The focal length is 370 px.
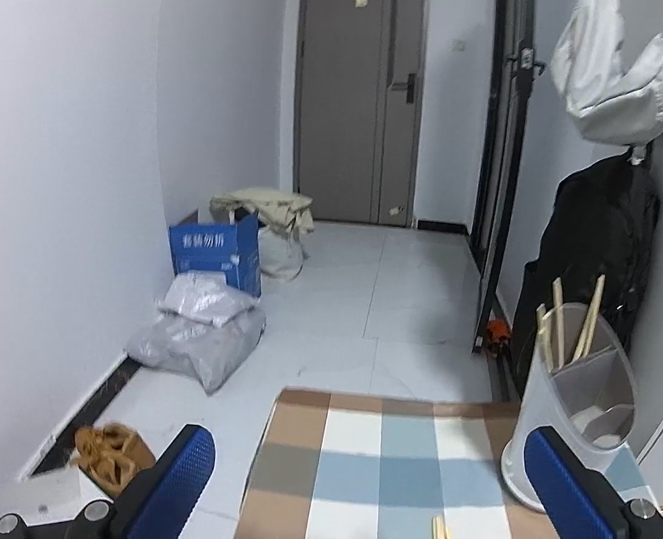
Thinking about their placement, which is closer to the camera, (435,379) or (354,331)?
(435,379)

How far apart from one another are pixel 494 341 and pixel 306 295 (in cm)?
81.2

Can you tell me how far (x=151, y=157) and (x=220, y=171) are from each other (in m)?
0.575

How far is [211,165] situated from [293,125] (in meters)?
1.018

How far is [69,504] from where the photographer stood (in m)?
0.581

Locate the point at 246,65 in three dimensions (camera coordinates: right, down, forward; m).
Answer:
(-0.472, -1.110, 1.764)

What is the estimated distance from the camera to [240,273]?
4.419 feet

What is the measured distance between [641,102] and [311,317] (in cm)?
128.5

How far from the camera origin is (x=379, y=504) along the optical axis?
0.954 feet

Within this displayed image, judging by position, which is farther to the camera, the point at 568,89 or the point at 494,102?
the point at 494,102

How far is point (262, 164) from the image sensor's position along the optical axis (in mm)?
2229

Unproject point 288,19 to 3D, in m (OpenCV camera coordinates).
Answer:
(-0.328, -1.720, 2.122)

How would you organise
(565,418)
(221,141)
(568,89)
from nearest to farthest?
1. (565,418)
2. (568,89)
3. (221,141)

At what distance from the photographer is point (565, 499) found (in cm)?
6.4

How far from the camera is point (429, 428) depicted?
0.382m

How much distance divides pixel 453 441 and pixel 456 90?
2.376m

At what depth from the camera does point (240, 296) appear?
128.0 cm

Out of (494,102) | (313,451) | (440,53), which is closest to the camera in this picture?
(313,451)

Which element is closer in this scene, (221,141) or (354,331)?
(354,331)

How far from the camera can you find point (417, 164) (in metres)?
2.430

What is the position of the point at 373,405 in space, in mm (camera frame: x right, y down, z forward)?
(48, 160, 420)

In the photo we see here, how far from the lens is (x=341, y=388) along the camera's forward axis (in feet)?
3.478

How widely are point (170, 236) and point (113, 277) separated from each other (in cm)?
32.5
